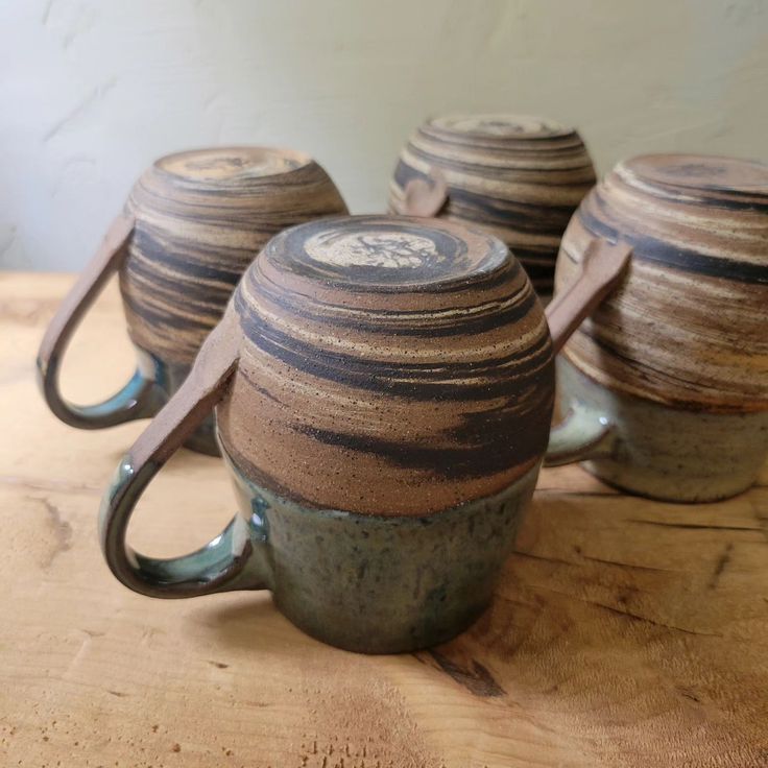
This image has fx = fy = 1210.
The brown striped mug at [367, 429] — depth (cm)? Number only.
30.4
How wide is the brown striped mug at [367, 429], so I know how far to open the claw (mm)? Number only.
125
